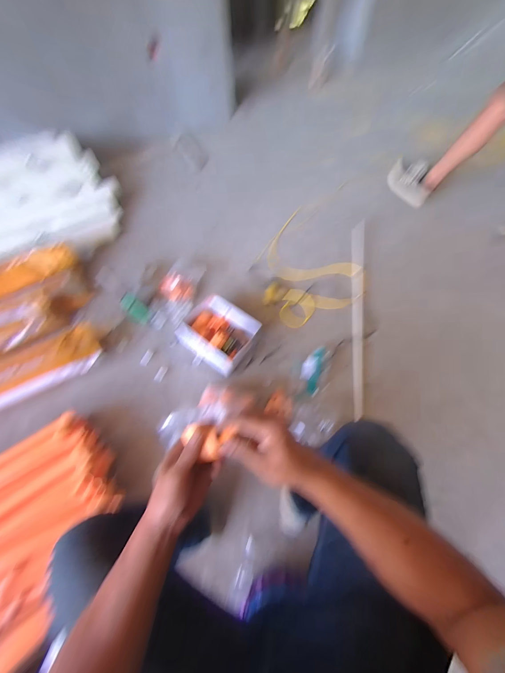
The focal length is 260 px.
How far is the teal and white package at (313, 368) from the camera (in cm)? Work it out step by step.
Edges: (323, 346), (307, 393)
Real size ≈ 19.3 cm
Apparent size = √((323 - 307)² + (393 - 346)²) = 50 px
Distance = focal length × real size / apparent size = 260 × 19.3 / 50 = 100.4 cm
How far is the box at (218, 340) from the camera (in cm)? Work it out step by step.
Edges: (186, 316), (244, 358)
Real size ≈ 30.0 cm
Apparent size = √((244 - 186)² + (358 - 316)²) = 72 px
Distance = focal length × real size / apparent size = 260 × 30.0 / 72 = 108.3 cm
